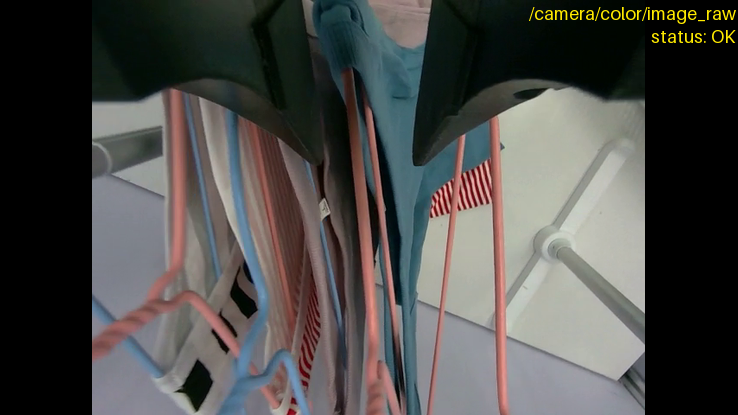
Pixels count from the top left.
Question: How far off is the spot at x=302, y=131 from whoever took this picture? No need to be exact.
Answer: About 10 centimeters.

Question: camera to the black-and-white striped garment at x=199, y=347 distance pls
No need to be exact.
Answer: About 20 centimeters.

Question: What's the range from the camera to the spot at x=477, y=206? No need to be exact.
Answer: About 55 centimeters.

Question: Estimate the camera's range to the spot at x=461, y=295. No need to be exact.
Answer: About 61 centimeters.

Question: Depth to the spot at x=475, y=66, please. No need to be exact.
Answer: About 6 centimeters.

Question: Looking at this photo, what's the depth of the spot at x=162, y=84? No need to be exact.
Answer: About 4 centimeters.

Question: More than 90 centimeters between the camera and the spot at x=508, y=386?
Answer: No.

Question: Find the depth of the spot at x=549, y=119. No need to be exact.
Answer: About 50 centimeters.

